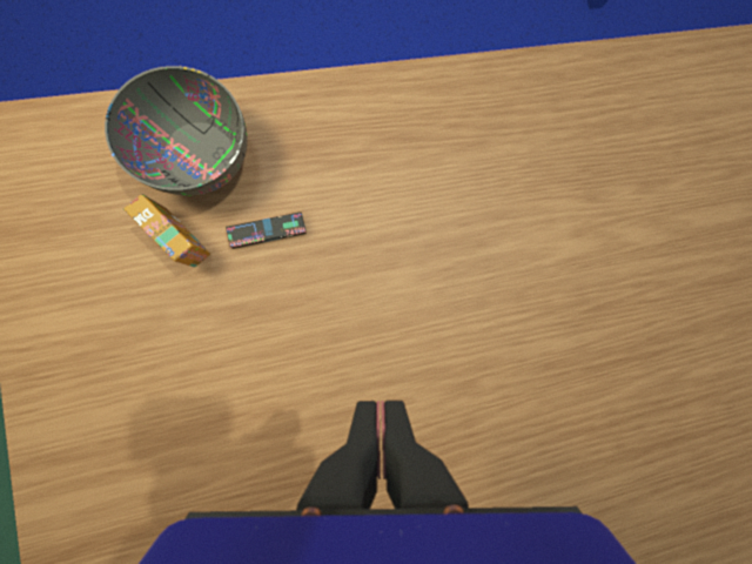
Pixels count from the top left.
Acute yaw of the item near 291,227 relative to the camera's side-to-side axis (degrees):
14
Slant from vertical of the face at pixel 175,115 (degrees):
46
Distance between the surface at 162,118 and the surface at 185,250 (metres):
0.138
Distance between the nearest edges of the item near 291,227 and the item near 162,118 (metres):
0.033
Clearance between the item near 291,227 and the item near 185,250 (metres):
0.020
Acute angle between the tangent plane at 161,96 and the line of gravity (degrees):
25
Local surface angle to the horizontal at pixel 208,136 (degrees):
0
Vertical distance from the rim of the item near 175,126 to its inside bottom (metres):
0.042
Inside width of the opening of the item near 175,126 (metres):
0.105
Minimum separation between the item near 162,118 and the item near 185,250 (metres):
0.008
